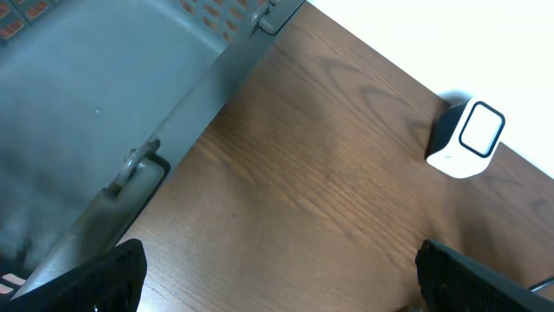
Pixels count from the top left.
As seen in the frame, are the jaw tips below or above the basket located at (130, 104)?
below
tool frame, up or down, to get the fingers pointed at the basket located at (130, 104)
down
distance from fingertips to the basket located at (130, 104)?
14.4 inches
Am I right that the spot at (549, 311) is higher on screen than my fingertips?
no
